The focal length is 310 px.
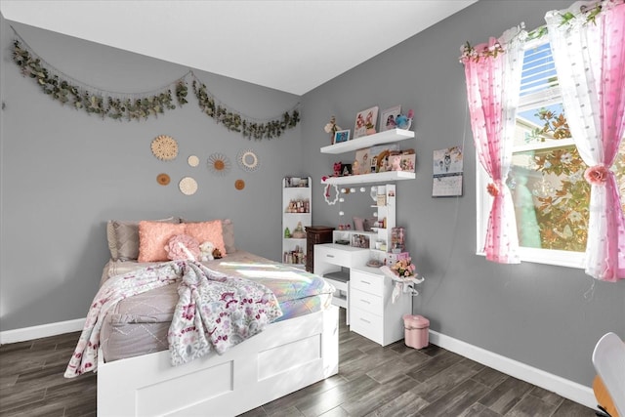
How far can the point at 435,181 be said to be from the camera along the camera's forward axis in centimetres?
275

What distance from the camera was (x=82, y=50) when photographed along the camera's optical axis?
10.1ft

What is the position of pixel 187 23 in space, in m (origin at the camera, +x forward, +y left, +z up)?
(2.83, 1.14, 1.68)

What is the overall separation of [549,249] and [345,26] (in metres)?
2.48

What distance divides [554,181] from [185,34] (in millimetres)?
3364

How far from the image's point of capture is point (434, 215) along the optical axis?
2787 millimetres

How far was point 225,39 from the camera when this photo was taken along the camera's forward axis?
121 inches

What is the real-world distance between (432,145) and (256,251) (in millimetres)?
2535

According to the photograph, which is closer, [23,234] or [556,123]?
[556,123]

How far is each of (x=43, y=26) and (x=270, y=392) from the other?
3.74m

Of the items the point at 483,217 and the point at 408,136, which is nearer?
the point at 483,217

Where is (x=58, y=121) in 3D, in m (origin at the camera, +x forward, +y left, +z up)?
(2.99, 2.45, 0.84)

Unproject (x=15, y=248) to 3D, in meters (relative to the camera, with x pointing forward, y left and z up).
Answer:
(2.82, 2.70, -0.36)

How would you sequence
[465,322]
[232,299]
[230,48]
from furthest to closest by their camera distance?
[230,48] > [465,322] > [232,299]

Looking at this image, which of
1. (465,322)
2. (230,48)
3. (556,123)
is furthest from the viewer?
(230,48)

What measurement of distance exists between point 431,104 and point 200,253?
2.56 meters

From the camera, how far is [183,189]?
11.9ft

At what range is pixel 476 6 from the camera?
2.49m

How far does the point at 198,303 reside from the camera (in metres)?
1.69

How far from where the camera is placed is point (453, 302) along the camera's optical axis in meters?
2.64

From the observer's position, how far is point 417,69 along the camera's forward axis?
2945 mm

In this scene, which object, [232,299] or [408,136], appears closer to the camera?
[232,299]

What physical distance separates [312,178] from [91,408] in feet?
10.7
